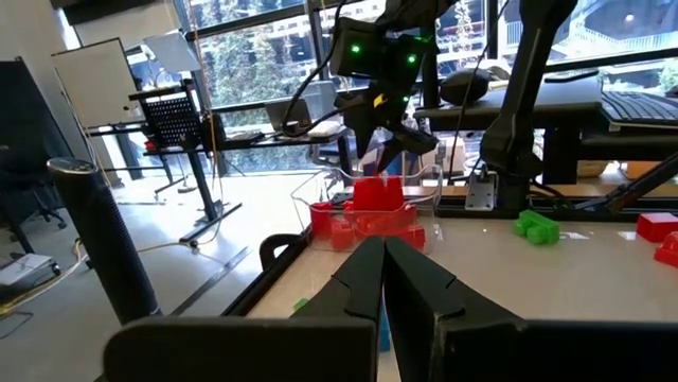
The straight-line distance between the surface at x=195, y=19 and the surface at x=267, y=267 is 3.60 m.
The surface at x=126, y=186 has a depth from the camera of 4.34 m.
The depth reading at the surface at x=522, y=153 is 0.58 m.
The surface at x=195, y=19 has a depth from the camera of 3.36 m.
